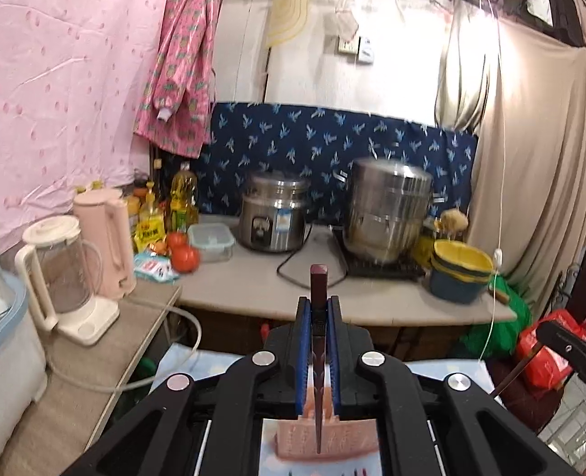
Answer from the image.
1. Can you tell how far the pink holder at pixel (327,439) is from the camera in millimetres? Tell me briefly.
Close to 314 millimeters.
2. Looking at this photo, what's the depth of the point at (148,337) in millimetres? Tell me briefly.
The point at (148,337) sits about 497 millimeters away.
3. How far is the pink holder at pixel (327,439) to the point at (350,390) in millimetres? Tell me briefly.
My estimate is 347 millimeters.
